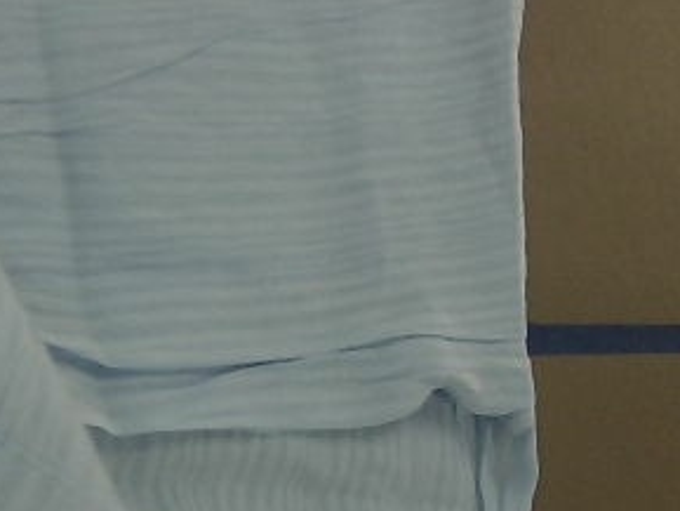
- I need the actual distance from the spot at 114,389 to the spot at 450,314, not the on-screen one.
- About 11.5 centimetres
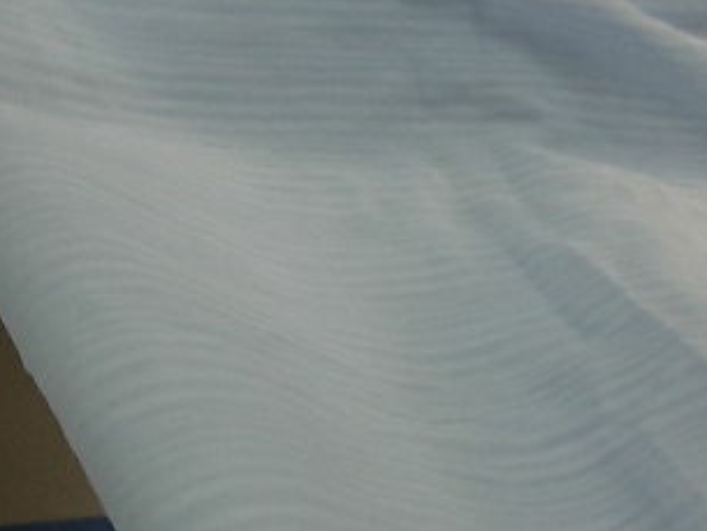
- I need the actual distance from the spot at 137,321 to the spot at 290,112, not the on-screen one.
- About 13.4 centimetres
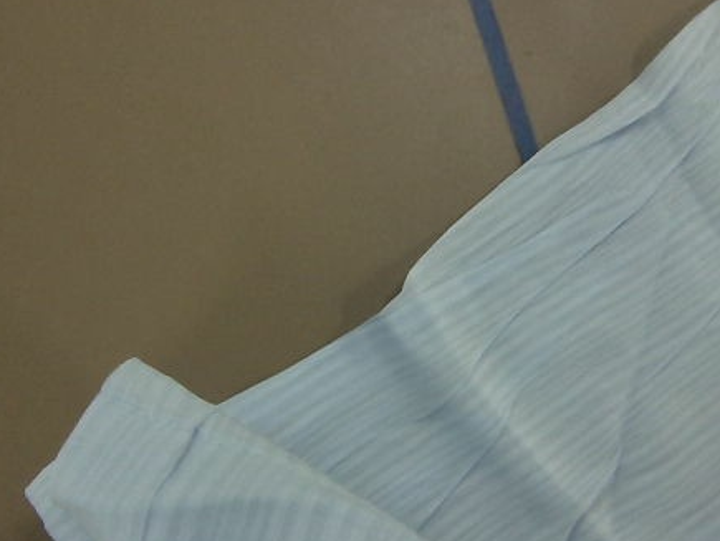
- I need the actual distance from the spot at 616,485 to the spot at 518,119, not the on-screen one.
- About 15.2 centimetres
